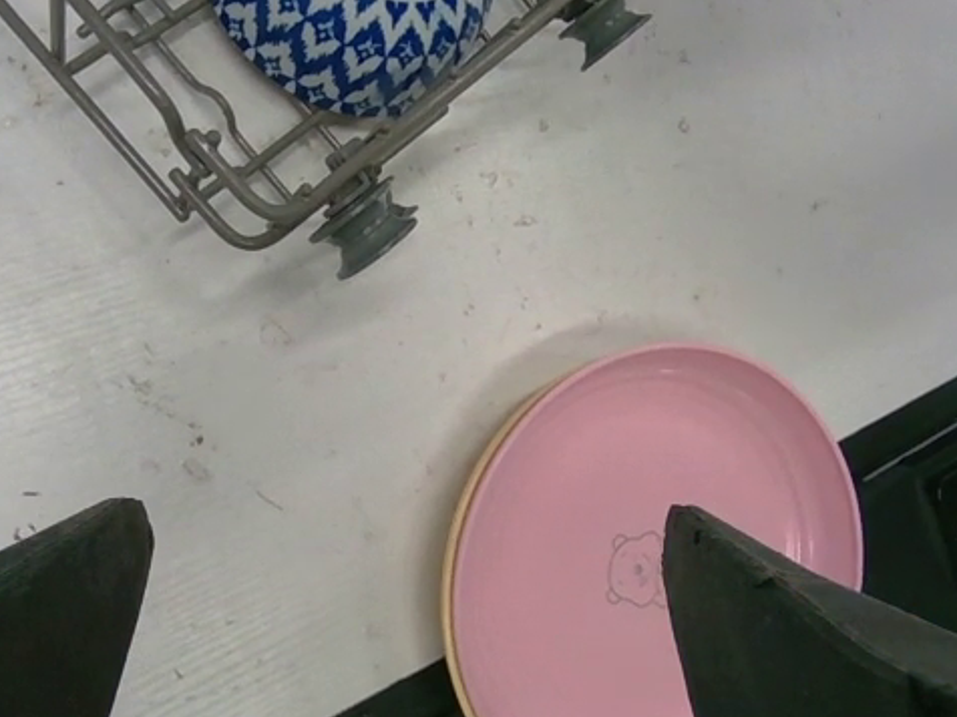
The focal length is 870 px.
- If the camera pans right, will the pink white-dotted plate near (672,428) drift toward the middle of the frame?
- yes
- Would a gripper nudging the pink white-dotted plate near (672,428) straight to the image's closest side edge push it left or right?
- right
